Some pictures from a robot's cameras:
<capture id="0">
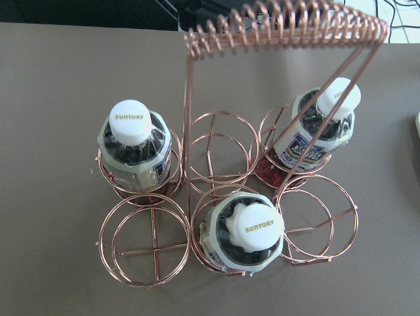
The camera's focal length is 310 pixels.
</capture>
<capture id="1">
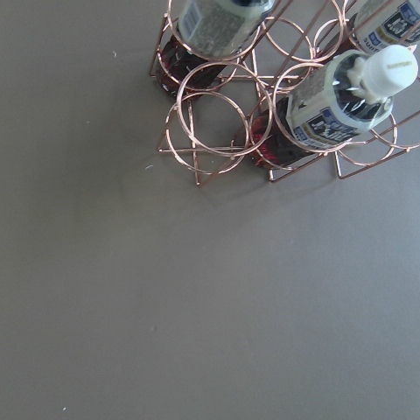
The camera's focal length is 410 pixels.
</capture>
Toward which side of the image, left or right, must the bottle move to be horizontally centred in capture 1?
left
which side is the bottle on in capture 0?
left
